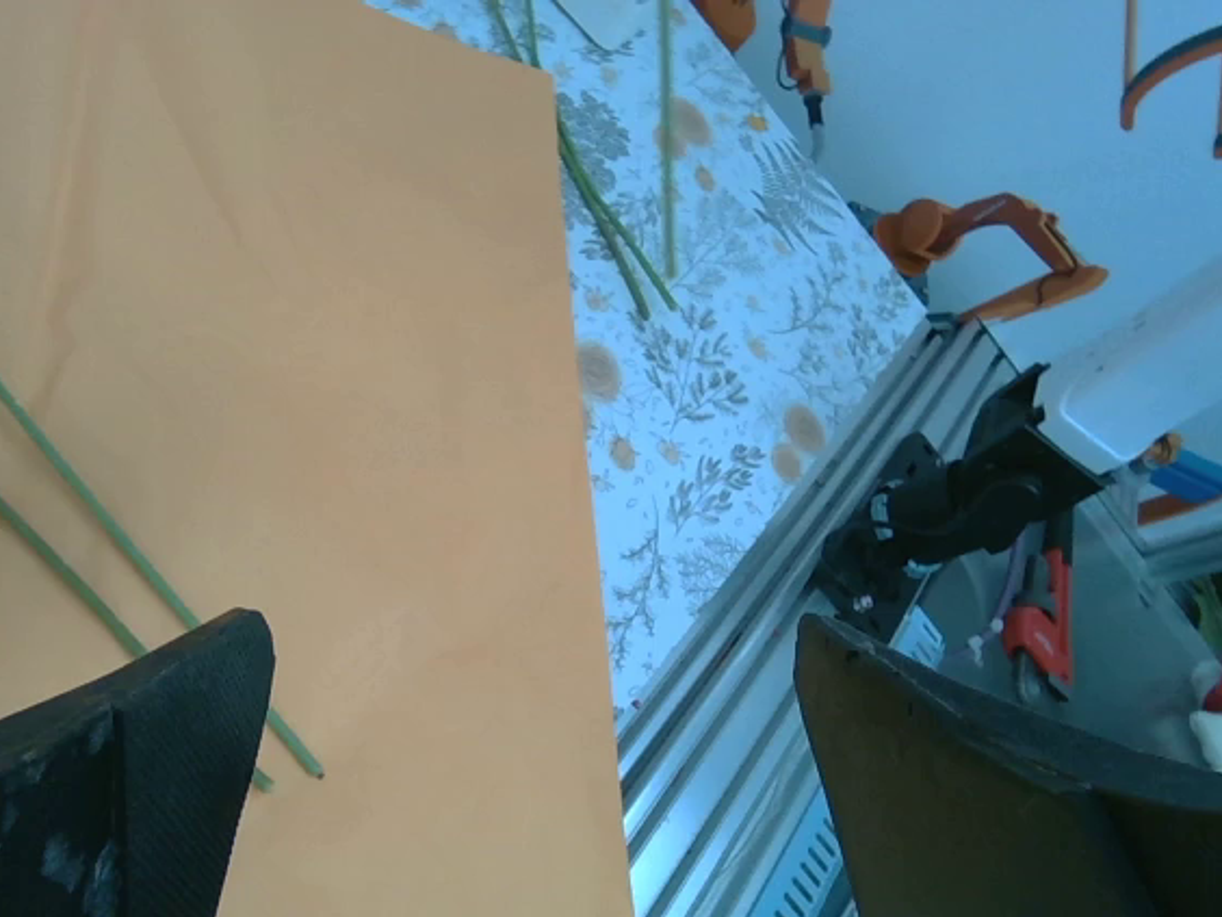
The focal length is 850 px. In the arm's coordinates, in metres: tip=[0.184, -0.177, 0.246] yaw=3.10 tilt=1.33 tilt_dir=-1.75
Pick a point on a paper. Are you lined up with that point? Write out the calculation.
Paper: pixel (250, 239)
Spot straight below the gripper: (248, 780)
Error right in the picture ≈ -0.038 m
Error up in the picture ≈ 0.260 m
Picture right, in the arm's axes = (cos(yaw), sin(yaw)) = (cos(3.10), sin(3.10)) = (-0.999, 0.042)
Picture up, in the arm's axes = (-sin(yaw), cos(yaw)) = (-0.042, -0.999)
Move = error right × picture right + error up × picture up = -0.038 × (-0.999, 0.042) + 0.260 × (-0.042, -0.999) = (0.027, -0.261) m
New position = tip + move = (0.184, -0.177) + (0.027, -0.261) = (0.211, -0.438) m
Length of the move = √(0.027² + (-0.261)²) = 0.262 m
Lined up (within 0.02 m)? 0.262 ≥ 0.02, so no
